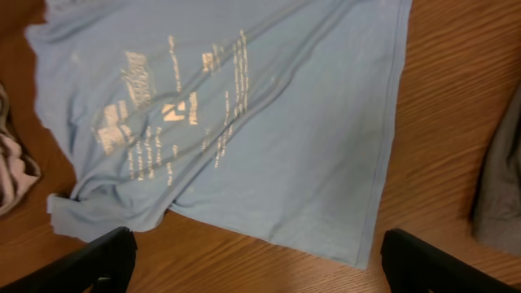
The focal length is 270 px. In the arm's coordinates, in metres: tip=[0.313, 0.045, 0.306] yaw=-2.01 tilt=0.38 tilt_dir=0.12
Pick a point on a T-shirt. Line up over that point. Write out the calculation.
T-shirt: pixel (216, 102)
Going straight down, the gripper lands at: (302, 146)
Offset right in the picture ≈ -0.141 m
Offset up in the picture ≈ 0.068 m
Picture right, in the arm's axes = (cos(yaw), sin(yaw)) = (cos(-2.01), sin(-2.01)) = (-0.425, -0.905)
Picture up, in the arm's axes = (-sin(yaw), cos(yaw)) = (0.905, -0.425)
Move = offset right × picture right + offset up × picture up = -0.141 × (-0.425, -0.905) + 0.068 × (0.905, -0.425) = (0.121, 0.099) m
New position = tip + move = (0.313, 0.045) + (0.121, 0.099) = (0.434, 0.144) m
Distance to move = √(0.121² + 0.099²) = 0.156 m
Lined up already (within 0.02 m)? 0.156 ≥ 0.02, so no
